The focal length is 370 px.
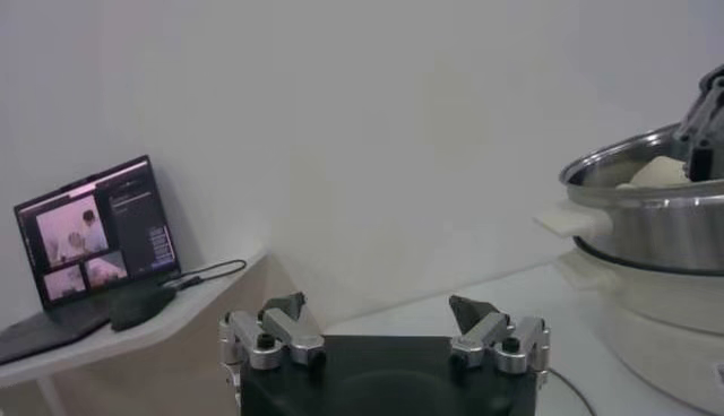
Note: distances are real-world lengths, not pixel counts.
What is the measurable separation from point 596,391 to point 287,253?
55.3cm

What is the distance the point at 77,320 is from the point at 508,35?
0.866 m

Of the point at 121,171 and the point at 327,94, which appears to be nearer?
the point at 327,94

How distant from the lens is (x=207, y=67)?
0.695 metres

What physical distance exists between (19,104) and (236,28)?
49.5 cm

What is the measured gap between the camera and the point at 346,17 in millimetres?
652

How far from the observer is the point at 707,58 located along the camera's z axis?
60.3cm

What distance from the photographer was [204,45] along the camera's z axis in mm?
688

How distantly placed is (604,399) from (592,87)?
49.9 centimetres

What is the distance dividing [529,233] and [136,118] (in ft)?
2.619

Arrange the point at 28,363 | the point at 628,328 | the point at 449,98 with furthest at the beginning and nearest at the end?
the point at 449,98 → the point at 28,363 → the point at 628,328

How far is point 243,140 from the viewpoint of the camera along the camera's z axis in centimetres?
71.8

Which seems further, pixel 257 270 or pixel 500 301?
pixel 257 270

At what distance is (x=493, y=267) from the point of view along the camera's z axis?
0.720 m

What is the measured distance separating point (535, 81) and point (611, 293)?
0.410 metres

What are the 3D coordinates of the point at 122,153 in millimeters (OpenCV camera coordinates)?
(-491, -115, 752)

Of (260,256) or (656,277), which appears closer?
(656,277)

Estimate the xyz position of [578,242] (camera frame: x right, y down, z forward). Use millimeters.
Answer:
(238, 36, 410)

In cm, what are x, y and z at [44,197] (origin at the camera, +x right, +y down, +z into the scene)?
(-67.8, -2.6, 78.2)

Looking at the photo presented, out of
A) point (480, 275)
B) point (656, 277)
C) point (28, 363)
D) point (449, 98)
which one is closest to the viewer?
point (656, 277)

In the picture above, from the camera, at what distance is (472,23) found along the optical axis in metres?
0.634

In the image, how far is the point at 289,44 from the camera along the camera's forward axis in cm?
67.1

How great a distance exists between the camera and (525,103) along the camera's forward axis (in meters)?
0.652
